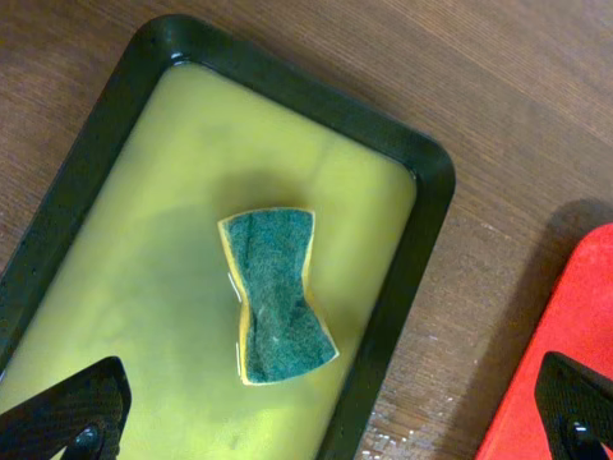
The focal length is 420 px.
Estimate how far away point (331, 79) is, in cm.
27.3
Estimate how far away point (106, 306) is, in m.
0.23
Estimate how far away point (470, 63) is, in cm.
29.8
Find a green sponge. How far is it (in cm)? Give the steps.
Location: (285, 339)
Opposite edges: (264, 210), (291, 377)
Size in pixels = √((291 - 264)² + (377 - 210)²) = 169 px
Actual size ≈ 8.9 cm
Depth = focal length × actual size / size in pixels = 420 × 8.9 / 169 = 22.1 cm
